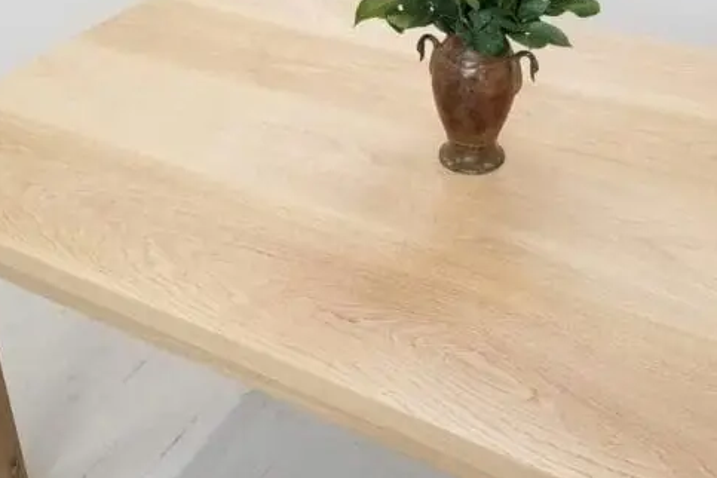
### Does the brown vase lie beyond 1.3 meters of the camera?
Yes.

### Looking at this photo, is point x=667, y=88 farther from the camera than point x=266, y=288?
Yes.

### How far is it from the brown vase at x=472, y=101 over to the vase base at x=471, y=158?
Approx. 0.12 meters.

### What is the distance between the camera and the vase base?
Approx. 2.30 meters.

### What's the depth of point x=618, y=159 in this frame?
Approx. 2.33 meters.

### Point x=699, y=135 is how far from the camera?
Approx. 2.37 meters.

